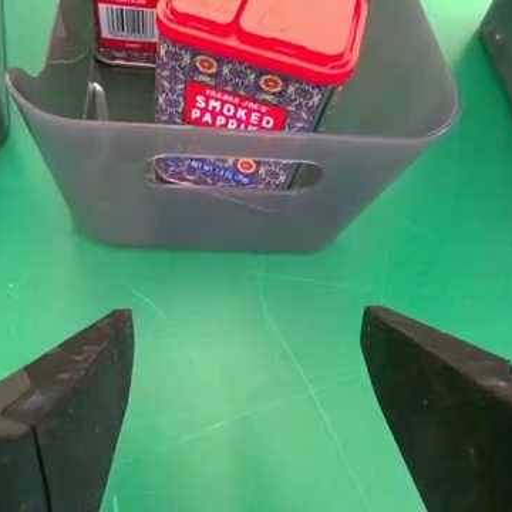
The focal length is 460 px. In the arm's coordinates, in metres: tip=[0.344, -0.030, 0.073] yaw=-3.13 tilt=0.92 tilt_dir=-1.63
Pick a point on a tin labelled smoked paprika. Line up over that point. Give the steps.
Tin labelled smoked paprika: at (259, 93)
Going straight down, the gripper lands at: (205, 420)
Offset right in the picture ≈ 0.010 m
Offset up in the picture ≈ 0.093 m
Picture right, in the arm's axes = (cos(yaw), sin(yaw)) = (cos(-3.13), sin(-3.13)) = (-1.000, -0.012)
Picture up, in the arm's axes = (-sin(yaw), cos(yaw)) = (0.012, -1.000)
Move = offset right × picture right + offset up × picture up = 0.010 × (-1.000, -0.012) + 0.093 × (0.012, -1.000) = (-0.009, -0.093) m
New position = tip + move = (0.344, -0.030) + (-0.009, -0.093) = (0.335, -0.123) m
Length of the move = √((-0.009)² + (-0.093)²) = 0.093 m
Already lined up (within 0.02 m)? 0.093 ≥ 0.02, so no
